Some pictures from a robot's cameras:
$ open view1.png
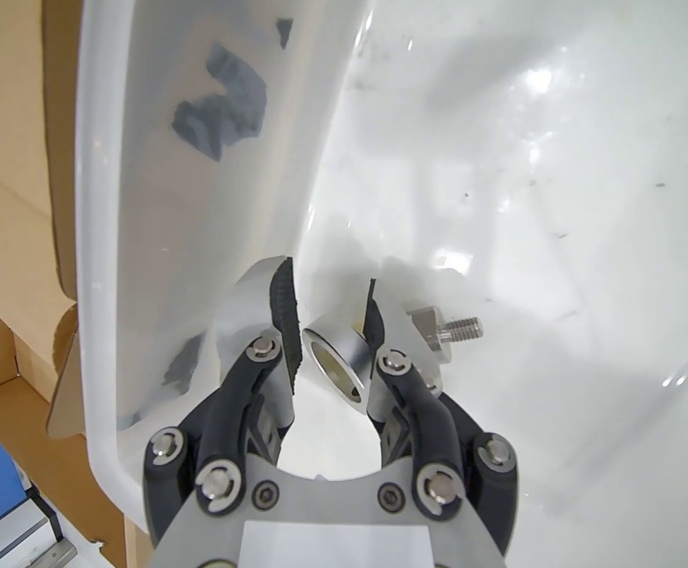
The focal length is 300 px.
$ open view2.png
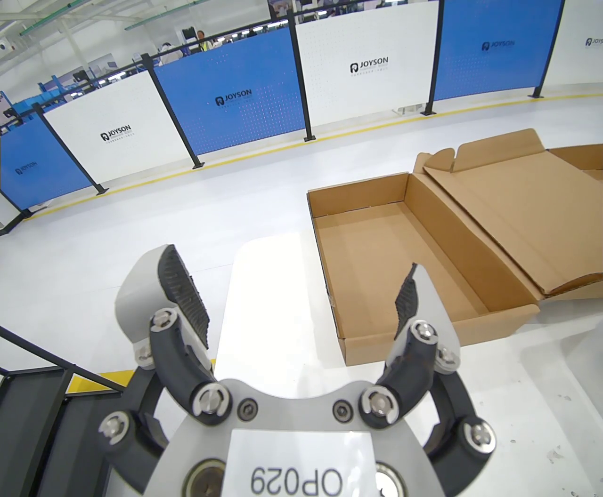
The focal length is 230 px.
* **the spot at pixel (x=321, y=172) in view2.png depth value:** 207 centimeters
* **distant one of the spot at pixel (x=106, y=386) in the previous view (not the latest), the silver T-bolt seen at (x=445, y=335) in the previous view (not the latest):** The silver T-bolt seen at (x=445, y=335) in the previous view (not the latest)
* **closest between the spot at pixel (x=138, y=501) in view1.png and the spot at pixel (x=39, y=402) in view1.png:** The spot at pixel (x=138, y=501) in view1.png
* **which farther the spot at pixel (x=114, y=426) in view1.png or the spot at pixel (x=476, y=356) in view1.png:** The spot at pixel (x=476, y=356) in view1.png
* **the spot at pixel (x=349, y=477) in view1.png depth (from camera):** 18 centimeters
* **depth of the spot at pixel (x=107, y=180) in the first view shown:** 6 centimeters
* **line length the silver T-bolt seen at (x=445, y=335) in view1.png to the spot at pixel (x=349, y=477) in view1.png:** 12 centimeters
